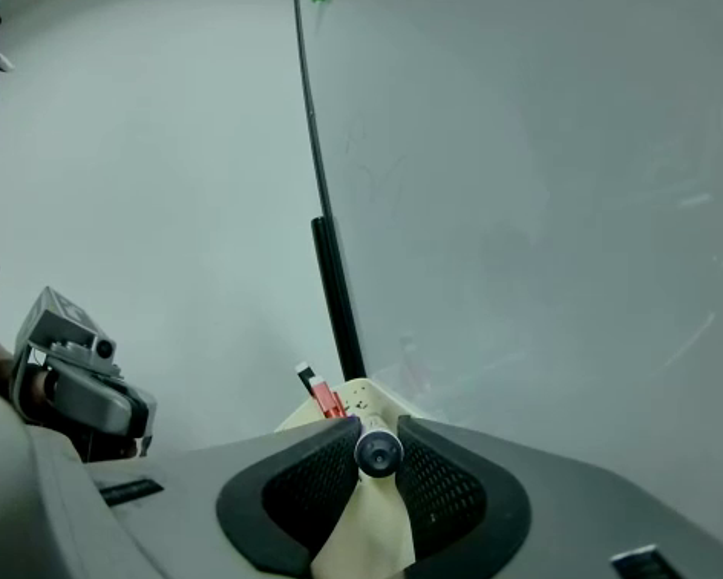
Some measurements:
estimated depth of the surface at (169, 248): 12.5 inches
range the whiteboard marker located at (380, 455) to the surface at (350, 225): 6.0 inches
greater camera distance (the surface at (402, 94), the surface at (350, 225)): The surface at (350, 225)
camera range to the whiteboard marker located at (380, 455): 3.5 inches
closest between the surface at (385, 389) and the surface at (244, 276): The surface at (385, 389)
the surface at (328, 219) depth value: 8.7 inches
